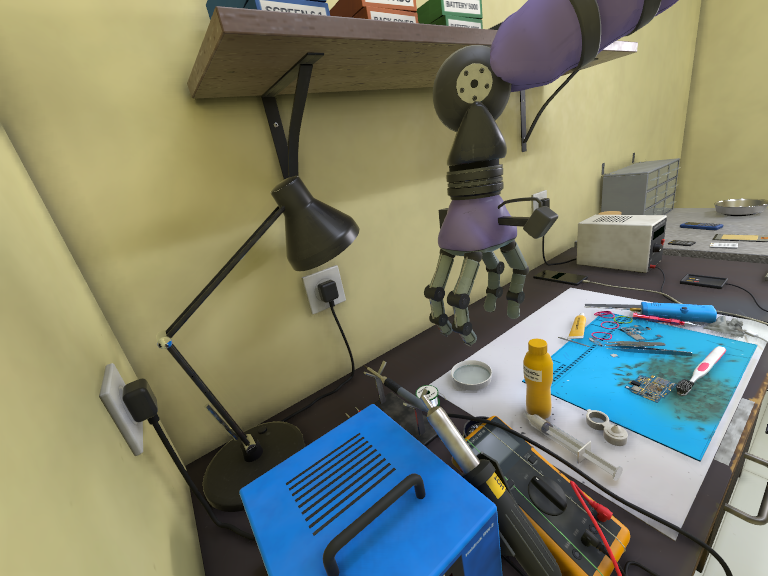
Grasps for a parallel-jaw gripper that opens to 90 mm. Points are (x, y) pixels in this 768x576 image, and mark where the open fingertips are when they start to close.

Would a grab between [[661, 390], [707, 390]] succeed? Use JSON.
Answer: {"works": true}

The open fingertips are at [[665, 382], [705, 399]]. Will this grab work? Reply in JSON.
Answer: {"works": true}

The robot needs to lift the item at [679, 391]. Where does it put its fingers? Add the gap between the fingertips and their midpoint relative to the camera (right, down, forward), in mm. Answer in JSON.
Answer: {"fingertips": [[669, 385], [698, 397]], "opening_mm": 38, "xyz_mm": [499, 172, 546]}

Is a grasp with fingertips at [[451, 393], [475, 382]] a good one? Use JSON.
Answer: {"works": true}

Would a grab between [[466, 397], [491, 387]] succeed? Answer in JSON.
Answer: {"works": false, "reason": "finger_hits_object"}

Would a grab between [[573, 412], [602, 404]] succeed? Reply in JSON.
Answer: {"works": false, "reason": "misses"}

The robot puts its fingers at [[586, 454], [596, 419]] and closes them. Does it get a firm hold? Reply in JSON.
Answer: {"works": false, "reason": "blocked"}

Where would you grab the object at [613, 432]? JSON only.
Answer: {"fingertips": [[581, 413], [631, 444]]}

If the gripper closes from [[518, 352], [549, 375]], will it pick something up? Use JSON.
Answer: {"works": true}

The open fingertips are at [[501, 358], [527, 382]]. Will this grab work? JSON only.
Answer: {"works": false, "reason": "misses"}

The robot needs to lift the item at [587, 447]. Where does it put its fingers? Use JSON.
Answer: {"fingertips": [[519, 350], [555, 374]]}

